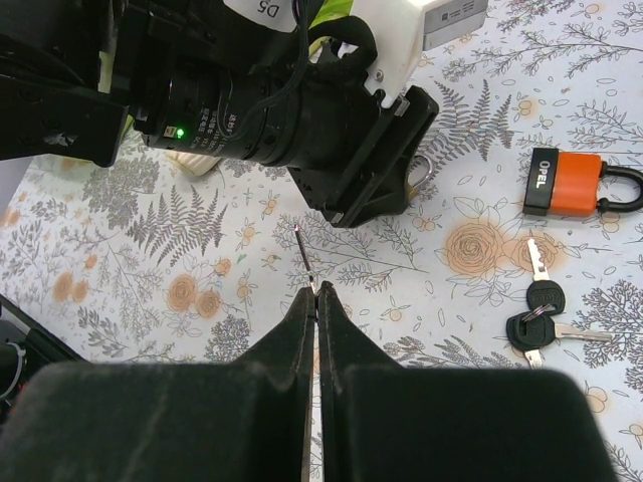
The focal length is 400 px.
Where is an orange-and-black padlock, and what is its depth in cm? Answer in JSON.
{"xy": [564, 180], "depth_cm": 25.8}
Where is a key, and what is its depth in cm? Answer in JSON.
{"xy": [544, 291], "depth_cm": 26.0}
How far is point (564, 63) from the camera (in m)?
0.306
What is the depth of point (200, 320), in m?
0.389
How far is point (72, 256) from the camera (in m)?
0.523
